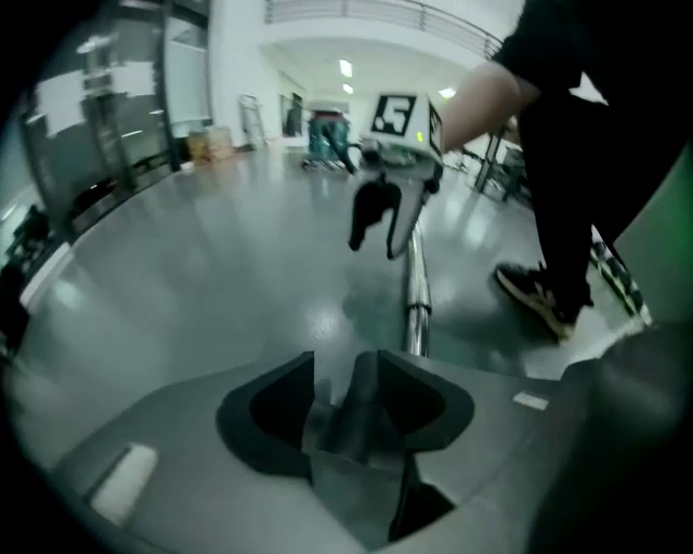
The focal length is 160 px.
Which is nearer in depth, the spot at pixel (251, 258) or the spot at pixel (231, 235)?
Answer: the spot at pixel (251, 258)
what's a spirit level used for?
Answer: it's used to check whether a surface is level or upright.
For this image, determine the depth of the point at pixel (417, 292). In cm, please. Write numbers in words.
Answer: twenty-eight centimetres
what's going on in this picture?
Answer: a wide-angle gripper camera looks across a shiny floor in a big bright room, where a person in dark clothes is holding another gripper-like device with a black and white marker on it.
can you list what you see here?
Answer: gripper jaws, a person's arm and legs, a sneaker, a marker cube, a metal pole, cardboard boxes, glass doors, a railing, ceiling lights
Which is at a greater distance from the camera, the spot at pixel (328, 195) or the spot at pixel (439, 238)?
Answer: the spot at pixel (328, 195)
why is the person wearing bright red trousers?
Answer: the trousers aren't red, they're black.
How far away from the viewer does the spot at pixel (374, 282) sit in cm? Write numbers in words.
Answer: thirty-one centimetres
